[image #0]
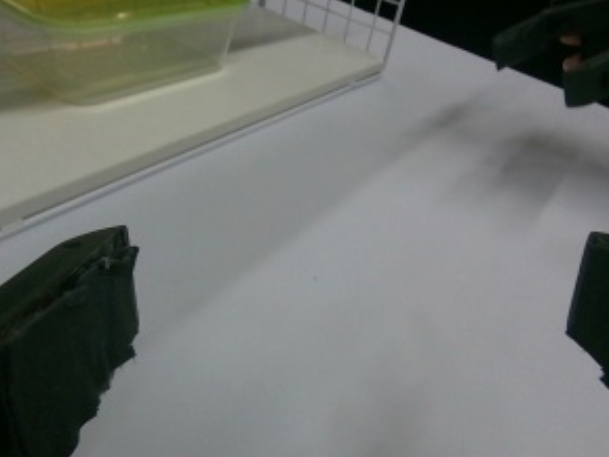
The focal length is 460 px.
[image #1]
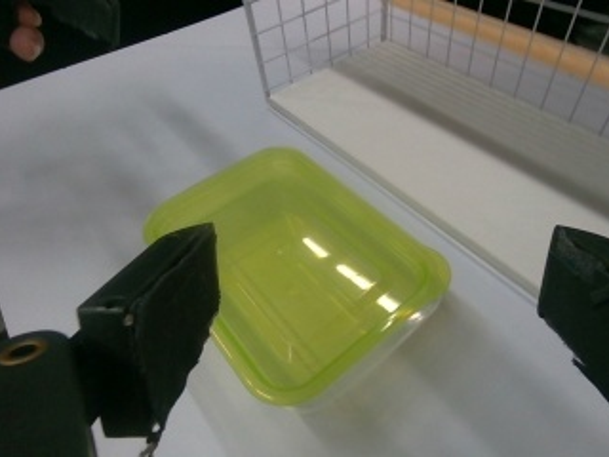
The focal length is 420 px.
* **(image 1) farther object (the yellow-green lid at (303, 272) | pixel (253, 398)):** the yellow-green lid at (303, 272)
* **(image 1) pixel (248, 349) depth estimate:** 24 cm
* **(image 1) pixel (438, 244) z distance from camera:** 27 cm
